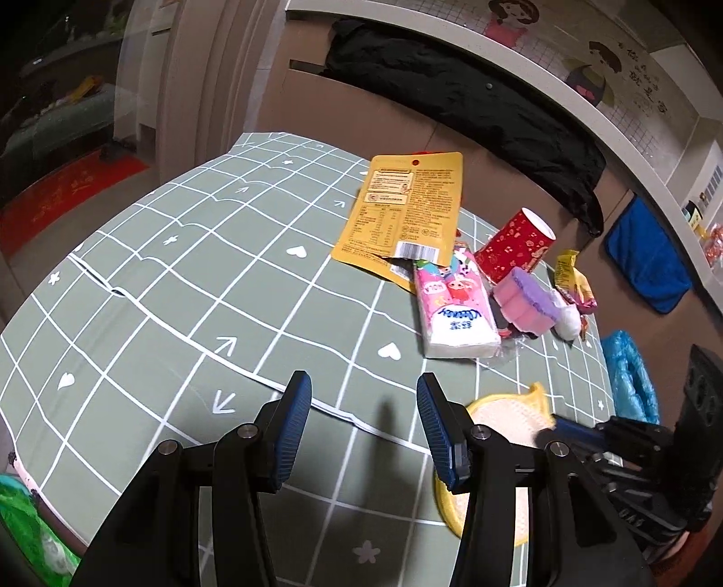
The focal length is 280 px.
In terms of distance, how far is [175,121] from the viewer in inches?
17.30

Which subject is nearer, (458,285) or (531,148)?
(458,285)

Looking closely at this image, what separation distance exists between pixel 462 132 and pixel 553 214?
0.267 meters

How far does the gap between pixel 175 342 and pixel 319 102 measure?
0.681 metres

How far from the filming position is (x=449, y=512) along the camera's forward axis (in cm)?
11.4

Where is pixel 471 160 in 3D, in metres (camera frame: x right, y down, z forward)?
(0.237, -0.310, 0.506)

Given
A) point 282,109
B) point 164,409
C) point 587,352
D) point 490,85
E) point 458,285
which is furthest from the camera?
point 282,109

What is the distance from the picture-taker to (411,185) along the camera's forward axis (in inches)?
9.55

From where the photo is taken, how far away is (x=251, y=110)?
59.9 centimetres

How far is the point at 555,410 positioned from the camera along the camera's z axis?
7.62 inches

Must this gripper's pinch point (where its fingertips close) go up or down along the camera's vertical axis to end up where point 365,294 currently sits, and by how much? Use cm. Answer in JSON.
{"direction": "up", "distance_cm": 4.2}

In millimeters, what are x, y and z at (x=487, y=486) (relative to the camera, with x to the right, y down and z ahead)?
(31, 45, 53)

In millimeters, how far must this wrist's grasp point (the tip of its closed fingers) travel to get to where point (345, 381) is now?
26

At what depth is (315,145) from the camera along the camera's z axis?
0.369 metres

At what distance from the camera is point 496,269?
274mm

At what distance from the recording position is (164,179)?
532 mm

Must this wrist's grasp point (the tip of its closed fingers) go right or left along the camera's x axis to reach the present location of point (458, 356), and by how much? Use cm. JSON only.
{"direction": "right", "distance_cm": 6.7}

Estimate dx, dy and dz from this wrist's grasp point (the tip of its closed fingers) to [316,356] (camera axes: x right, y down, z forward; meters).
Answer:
(-0.026, -0.005, 0.027)

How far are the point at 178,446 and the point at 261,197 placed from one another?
0.755 ft

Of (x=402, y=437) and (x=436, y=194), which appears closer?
(x=402, y=437)

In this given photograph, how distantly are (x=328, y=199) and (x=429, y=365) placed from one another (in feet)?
0.631

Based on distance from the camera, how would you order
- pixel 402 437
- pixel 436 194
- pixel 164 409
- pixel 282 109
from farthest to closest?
pixel 282 109 → pixel 436 194 → pixel 402 437 → pixel 164 409

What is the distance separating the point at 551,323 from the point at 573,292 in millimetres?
150

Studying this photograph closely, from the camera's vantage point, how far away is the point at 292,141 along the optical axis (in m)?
0.363

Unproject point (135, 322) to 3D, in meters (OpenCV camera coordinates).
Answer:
(-0.134, 0.011, 0.124)

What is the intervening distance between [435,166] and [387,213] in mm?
71
